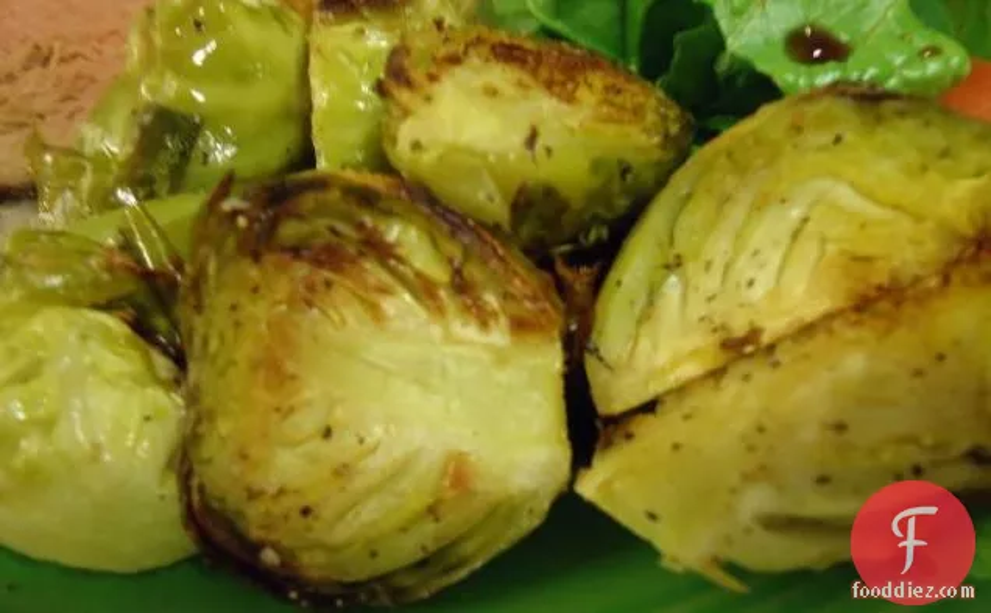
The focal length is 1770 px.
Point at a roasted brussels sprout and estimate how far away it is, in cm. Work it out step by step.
Location: (366, 389)
Endpoints: (301, 177), (429, 591)
Size in the image = √((429 - 301)² + (591 - 177)²) = 433 px
Real size ≈ 3.5 cm
Depth = focal length × real size / size in the image = 1770 × 3.5 / 433 = 14.3 cm
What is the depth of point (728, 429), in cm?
13.8
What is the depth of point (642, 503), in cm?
14.1
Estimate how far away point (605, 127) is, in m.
0.15
